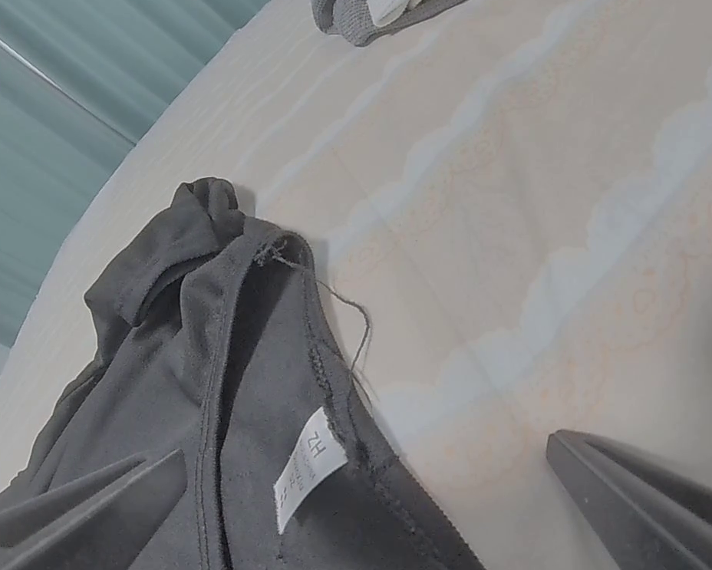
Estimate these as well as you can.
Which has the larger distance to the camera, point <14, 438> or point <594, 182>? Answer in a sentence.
Comparing point <594, 182> and point <14, 438>, the more distant object is point <14, 438>.
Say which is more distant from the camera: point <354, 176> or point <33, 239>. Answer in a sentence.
From the camera's viewpoint, the farther of point <354, 176> and point <33, 239> is point <33, 239>.
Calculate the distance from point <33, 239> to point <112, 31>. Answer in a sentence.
The actual distance between point <33, 239> and point <112, 31> is close to 1044mm.
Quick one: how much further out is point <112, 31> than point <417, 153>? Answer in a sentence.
The extra depth of point <112, 31> over point <417, 153> is 936mm.
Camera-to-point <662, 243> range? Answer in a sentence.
The distance between the lens and point <662, 243> is 75mm.
